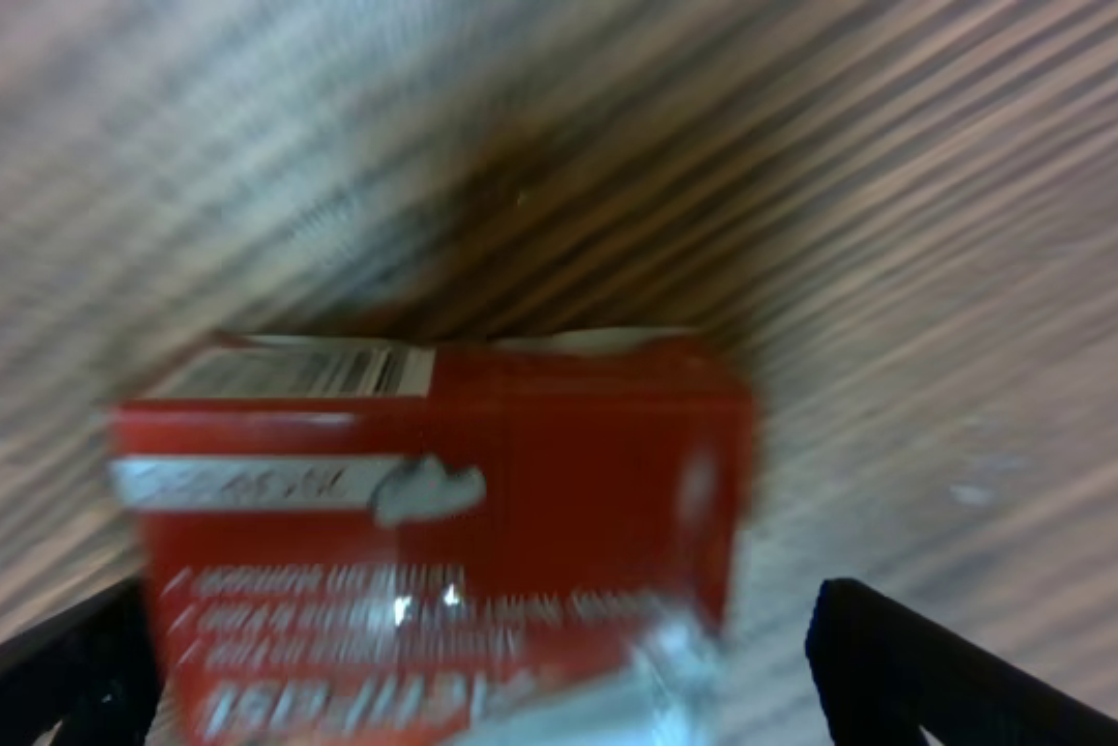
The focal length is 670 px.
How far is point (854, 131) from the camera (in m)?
0.09
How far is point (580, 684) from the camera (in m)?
0.08
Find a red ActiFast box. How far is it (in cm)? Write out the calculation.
Position in the image: (437, 517)
Endpoints: (141, 537), (731, 537)
Size in the image = 731 - 141 = 590 px
True size ≈ 6.6 cm
Distance from the camera = focal length × true size / size in the image = 670 × 6.6 / 590 = 7.5 cm
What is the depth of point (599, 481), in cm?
7.3
